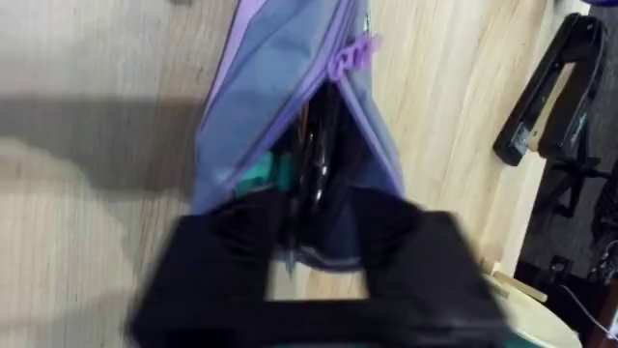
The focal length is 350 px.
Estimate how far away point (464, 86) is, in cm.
34.5
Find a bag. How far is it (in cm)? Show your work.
Pixel: (305, 91)
Opposite edges: (197, 135), (389, 135)
Size in the image = 389 − 197 = 192 px
True size ≈ 10.7 cm
Distance = focal length × true size ÷ size in the image = 350 × 10.7 ÷ 192 = 19.5 cm
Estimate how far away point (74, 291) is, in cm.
21.7
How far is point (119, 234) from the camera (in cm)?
22.2
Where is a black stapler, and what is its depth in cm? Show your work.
Pixel: (547, 119)
Opposite edges: (531, 149), (602, 25)
Size in the image = √((602 − 531)² + (149 − 25)²) = 143 px
True size ≈ 15.6 cm
Distance = focal length × true size ÷ size in the image = 350 × 15.6 ÷ 143 = 38.2 cm
